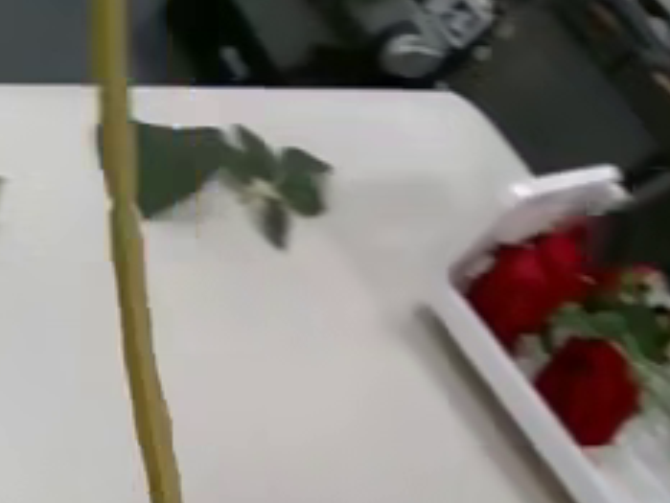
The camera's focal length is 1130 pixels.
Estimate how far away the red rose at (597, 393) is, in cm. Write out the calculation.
Real size ≈ 7.2 cm
Edge pixels: (562, 348), (622, 425)
Size in the image = √((622 - 562)² + (425 - 348)²) = 98 px
Depth = focal length × real size / size in the image = 1130 × 7.2 / 98 = 83.0 cm
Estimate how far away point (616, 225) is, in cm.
37.6
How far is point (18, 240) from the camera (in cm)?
63.4
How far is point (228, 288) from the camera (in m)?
0.736
